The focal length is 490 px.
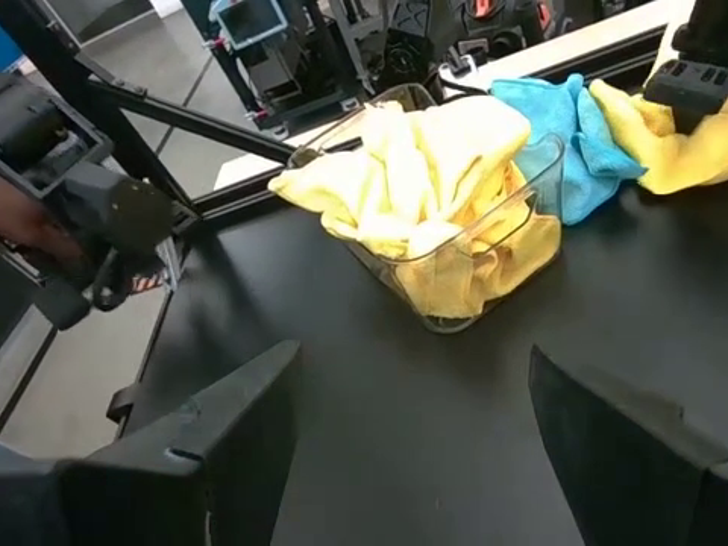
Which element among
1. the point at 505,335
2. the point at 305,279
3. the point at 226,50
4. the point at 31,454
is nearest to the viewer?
the point at 505,335

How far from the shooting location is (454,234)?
356 millimetres

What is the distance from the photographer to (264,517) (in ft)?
0.263

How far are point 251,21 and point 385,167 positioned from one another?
234.1cm

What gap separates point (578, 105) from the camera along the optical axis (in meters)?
0.488

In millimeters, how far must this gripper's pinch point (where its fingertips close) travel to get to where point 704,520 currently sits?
60

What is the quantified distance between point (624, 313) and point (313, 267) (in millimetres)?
321

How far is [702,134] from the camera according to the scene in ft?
1.321

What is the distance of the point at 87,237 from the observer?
1.208 ft

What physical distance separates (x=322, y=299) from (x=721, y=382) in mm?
348

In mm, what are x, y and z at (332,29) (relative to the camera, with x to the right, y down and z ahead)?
(-159, -1251, 2517)

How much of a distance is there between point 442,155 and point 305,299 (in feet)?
0.727

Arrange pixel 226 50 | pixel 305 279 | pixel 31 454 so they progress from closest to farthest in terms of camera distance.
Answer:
pixel 305 279 < pixel 31 454 < pixel 226 50

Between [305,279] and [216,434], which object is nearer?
[216,434]

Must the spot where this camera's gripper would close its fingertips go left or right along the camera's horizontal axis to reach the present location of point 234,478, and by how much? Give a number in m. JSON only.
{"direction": "left", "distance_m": 0.030}

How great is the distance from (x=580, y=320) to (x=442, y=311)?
0.109 meters

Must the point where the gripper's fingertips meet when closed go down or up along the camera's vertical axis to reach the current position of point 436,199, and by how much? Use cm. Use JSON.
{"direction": "up", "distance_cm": 7.7}

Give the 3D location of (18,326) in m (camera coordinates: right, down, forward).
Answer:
(-1.656, 0.258, 2.367)

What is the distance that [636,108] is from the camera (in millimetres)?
437

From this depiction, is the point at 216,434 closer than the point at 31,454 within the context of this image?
Yes

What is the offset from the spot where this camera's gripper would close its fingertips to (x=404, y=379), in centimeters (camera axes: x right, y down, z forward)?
(2.1, 7.0, 30.0)

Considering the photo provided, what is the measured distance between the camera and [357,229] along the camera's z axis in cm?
40.5

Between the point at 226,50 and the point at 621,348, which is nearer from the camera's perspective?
the point at 621,348

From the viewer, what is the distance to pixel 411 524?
0.327m

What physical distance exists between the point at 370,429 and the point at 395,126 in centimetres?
25.8

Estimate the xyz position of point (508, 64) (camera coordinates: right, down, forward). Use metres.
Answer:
(0.207, -0.298, 0.693)

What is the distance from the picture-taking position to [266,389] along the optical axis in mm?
78
